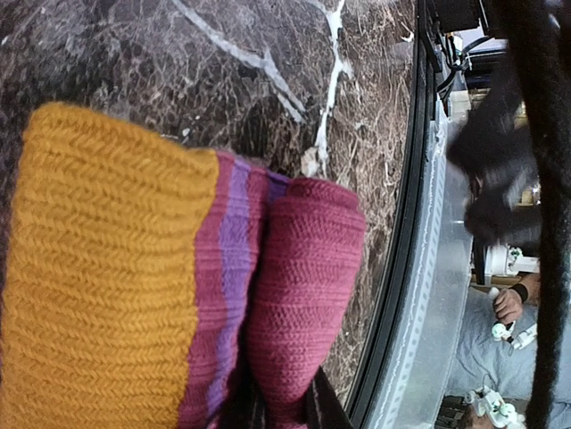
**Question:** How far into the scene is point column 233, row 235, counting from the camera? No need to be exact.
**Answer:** Around 7 centimetres

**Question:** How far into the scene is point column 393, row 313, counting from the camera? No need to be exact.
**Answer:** Around 20 centimetres

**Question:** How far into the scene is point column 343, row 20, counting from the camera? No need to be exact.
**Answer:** Around 14 centimetres

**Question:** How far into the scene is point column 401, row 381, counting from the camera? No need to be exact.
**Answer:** Around 23 centimetres

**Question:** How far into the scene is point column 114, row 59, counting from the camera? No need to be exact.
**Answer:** Around 6 centimetres

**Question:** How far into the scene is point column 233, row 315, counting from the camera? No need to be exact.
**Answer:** Around 7 centimetres

